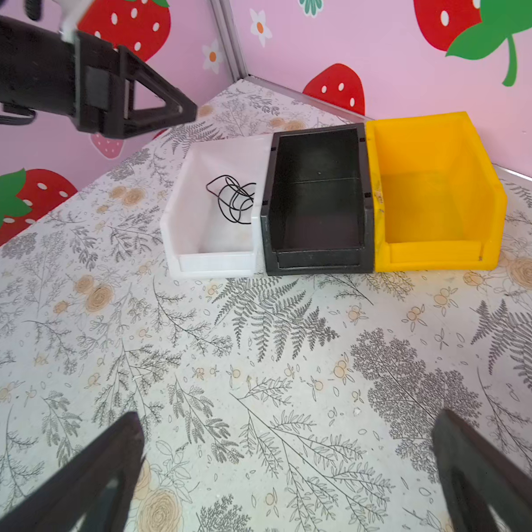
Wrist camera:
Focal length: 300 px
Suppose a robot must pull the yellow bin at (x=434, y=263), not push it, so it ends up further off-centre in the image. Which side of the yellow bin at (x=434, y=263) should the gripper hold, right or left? Right
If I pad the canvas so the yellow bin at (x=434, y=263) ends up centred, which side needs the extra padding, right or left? Right
